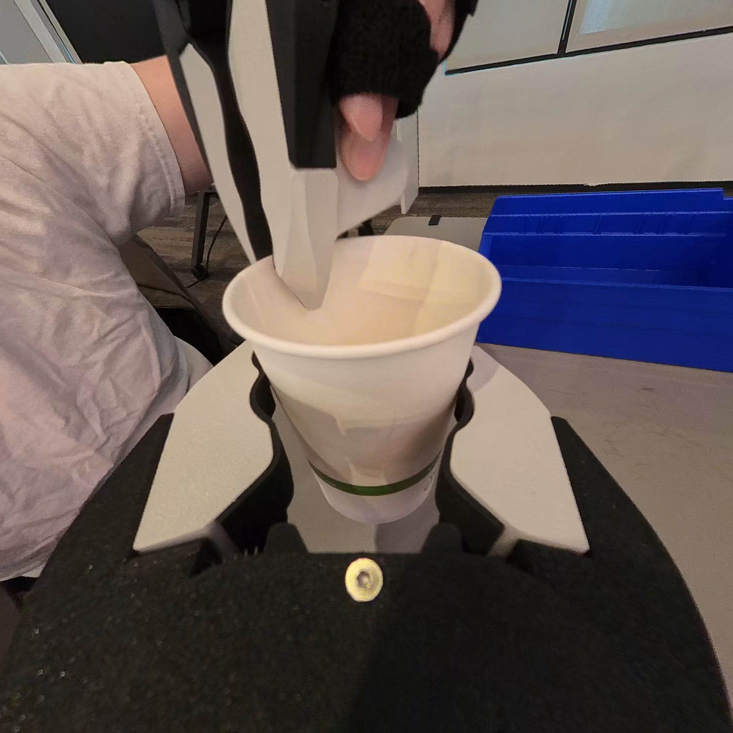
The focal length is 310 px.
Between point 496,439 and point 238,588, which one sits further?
point 496,439

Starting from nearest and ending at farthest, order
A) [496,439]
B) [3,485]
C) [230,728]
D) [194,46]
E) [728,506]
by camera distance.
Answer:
1. [230,728]
2. [496,439]
3. [194,46]
4. [728,506]
5. [3,485]

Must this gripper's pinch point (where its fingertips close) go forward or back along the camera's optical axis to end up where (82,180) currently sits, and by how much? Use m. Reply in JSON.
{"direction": "forward", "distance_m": 0.142}

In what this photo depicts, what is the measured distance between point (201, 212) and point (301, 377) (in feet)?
7.991

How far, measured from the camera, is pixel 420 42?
83 mm

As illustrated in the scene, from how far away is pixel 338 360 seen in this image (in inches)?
2.85

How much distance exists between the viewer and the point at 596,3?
1.712 meters

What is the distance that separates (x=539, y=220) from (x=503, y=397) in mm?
459

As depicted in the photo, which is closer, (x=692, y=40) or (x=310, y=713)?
(x=310, y=713)

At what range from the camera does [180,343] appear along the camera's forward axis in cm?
49.0

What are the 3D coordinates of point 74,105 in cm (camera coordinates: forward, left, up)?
(26.4, 25.0, 22.4)

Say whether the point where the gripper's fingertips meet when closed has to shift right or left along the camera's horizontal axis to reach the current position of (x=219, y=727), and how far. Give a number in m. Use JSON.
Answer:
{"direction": "left", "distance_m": 0.017}

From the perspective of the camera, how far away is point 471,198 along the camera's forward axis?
2.503 meters

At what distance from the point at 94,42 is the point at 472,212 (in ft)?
7.387

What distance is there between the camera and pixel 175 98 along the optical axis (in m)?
0.288

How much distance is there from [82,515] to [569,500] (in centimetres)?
9.9

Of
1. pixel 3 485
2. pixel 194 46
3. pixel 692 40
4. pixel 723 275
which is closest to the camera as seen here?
pixel 194 46

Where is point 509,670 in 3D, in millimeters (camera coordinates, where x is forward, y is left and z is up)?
(40, -19, -40)

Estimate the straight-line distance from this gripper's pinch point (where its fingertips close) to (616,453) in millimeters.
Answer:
275

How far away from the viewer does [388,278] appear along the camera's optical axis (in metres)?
0.136

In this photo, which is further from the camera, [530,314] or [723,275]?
[723,275]

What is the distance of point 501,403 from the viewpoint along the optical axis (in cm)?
9.1

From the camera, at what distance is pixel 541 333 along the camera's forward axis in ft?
1.141

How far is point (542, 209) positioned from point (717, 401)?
0.302 m

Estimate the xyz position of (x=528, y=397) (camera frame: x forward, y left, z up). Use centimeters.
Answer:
(9.4, -5.0, -1.0)

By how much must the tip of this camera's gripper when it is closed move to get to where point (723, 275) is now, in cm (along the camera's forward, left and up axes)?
(23.1, -43.5, 10.1)

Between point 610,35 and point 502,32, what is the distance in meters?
0.597
